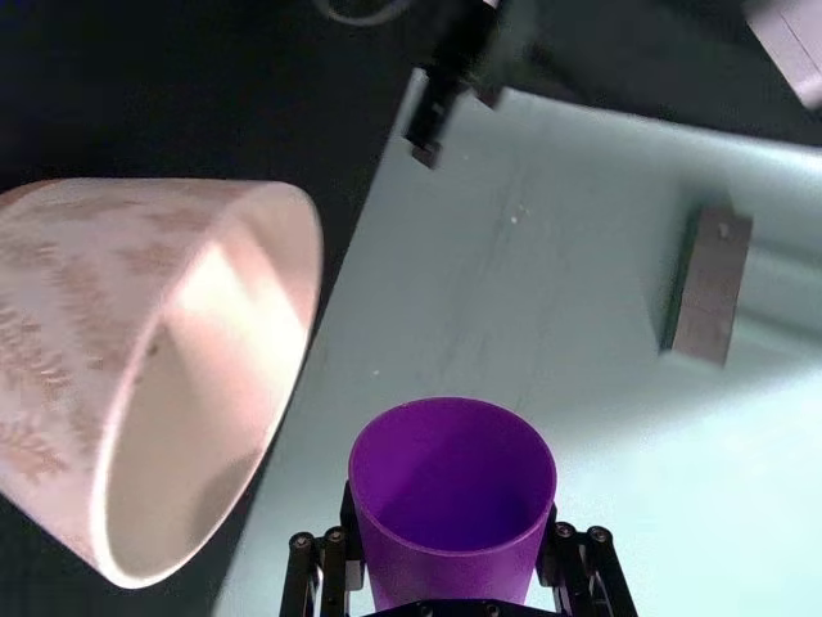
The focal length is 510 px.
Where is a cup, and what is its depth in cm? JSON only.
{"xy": [158, 298], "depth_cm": 11.3}
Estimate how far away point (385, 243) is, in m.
0.88
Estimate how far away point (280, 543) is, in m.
0.80
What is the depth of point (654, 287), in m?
0.85
